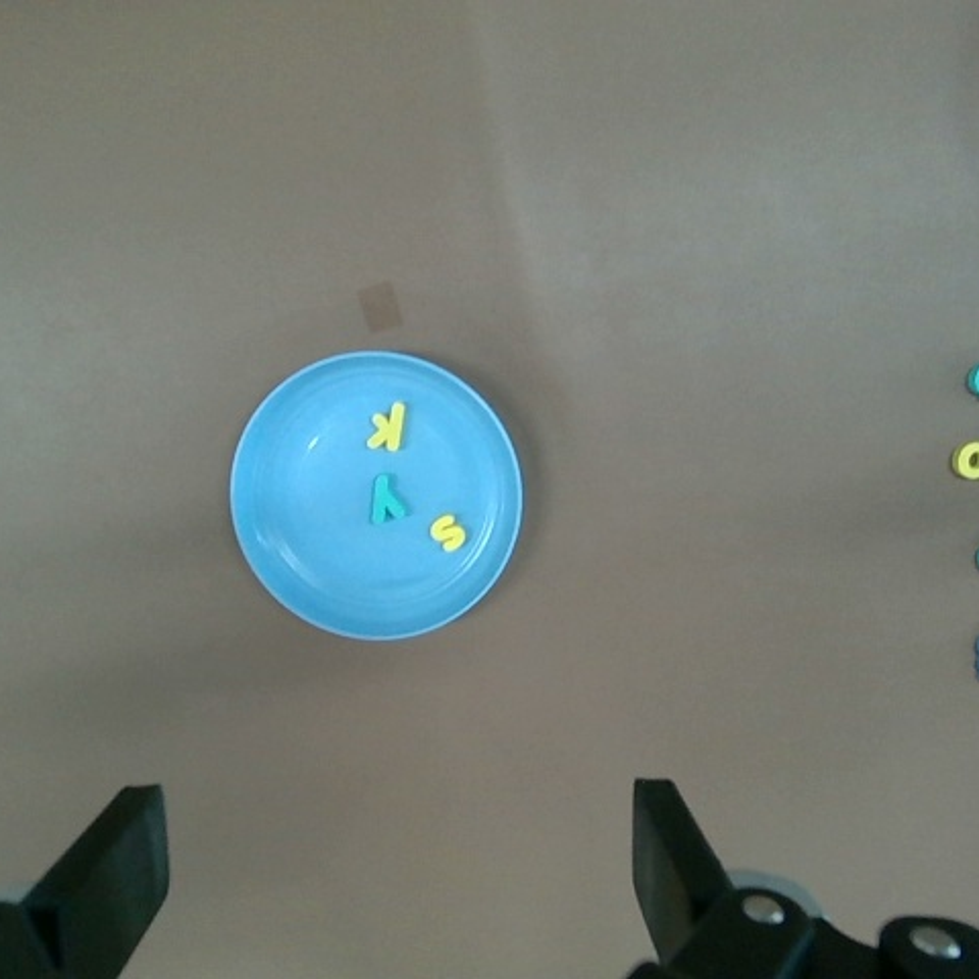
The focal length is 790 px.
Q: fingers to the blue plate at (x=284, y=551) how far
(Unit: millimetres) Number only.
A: 409
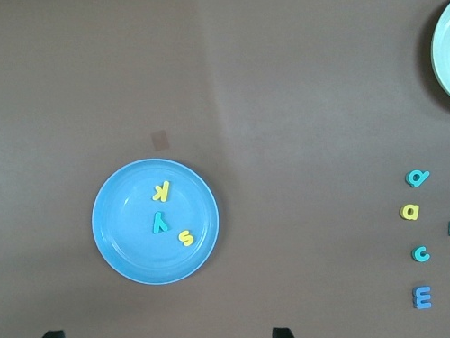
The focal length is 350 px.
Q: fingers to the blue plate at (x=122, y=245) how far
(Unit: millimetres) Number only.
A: 414
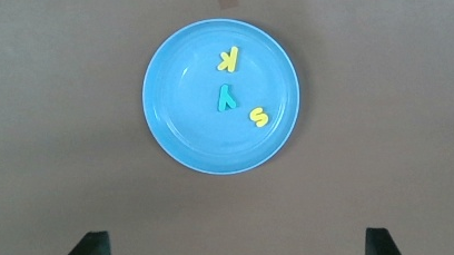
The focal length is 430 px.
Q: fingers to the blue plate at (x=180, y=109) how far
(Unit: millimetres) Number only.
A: 413
